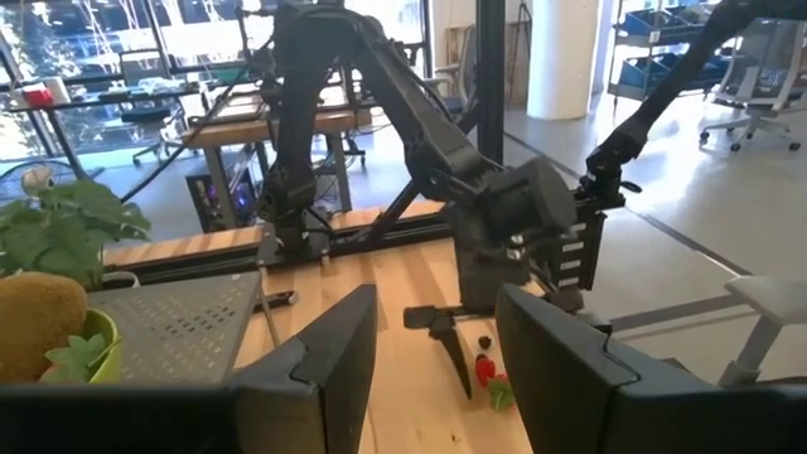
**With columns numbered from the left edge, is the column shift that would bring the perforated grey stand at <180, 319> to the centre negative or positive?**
positive

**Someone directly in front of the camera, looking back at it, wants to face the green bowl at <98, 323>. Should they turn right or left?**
right

